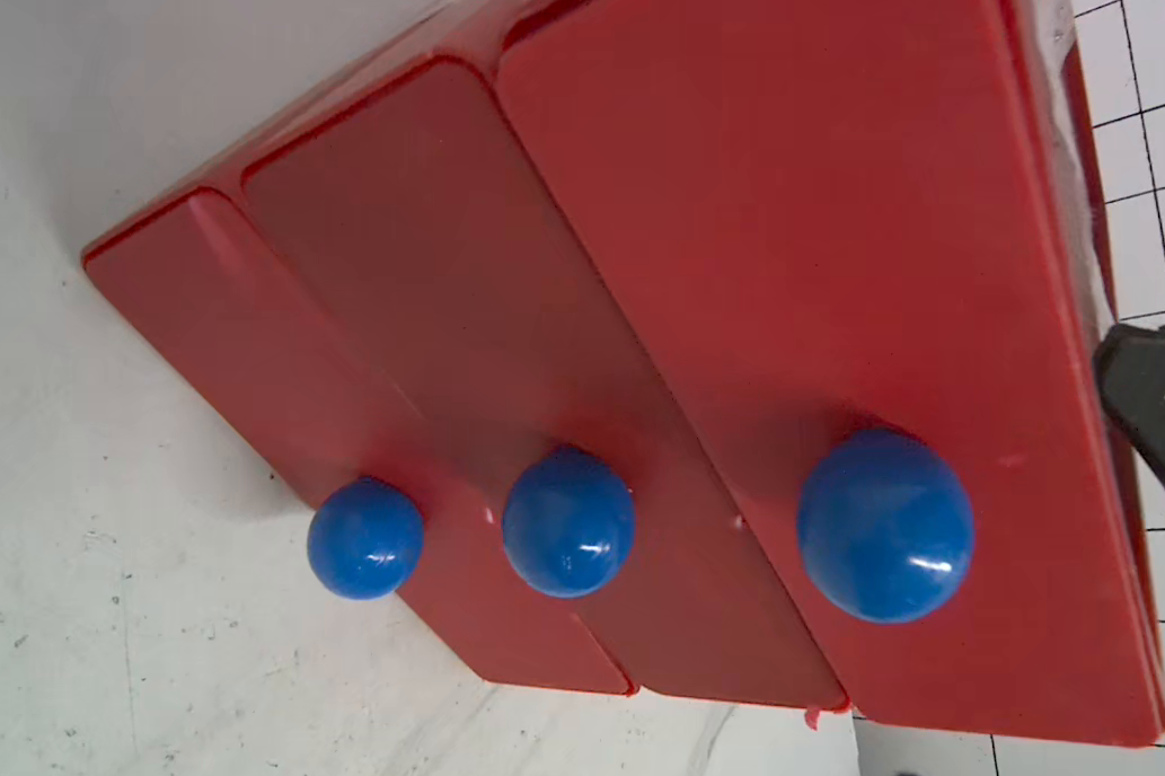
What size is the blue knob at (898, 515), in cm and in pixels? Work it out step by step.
True size: about 2.9 cm
Edges: (823, 591), (947, 467)
Size in pixels = sqrt((947 - 823)^2 + (591 - 467)^2) = 175 px
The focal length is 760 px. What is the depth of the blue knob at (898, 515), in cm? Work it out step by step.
Distance = focal length * true size / size in pixels = 760 * 2.9 / 175 = 12.6 cm
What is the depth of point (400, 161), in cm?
13.5
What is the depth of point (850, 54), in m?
0.099
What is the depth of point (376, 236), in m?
0.148
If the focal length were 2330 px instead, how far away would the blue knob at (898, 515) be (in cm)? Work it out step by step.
Distance = focal length * true size / size in pixels = 2330 * 2.9 / 175 = 38.6 cm
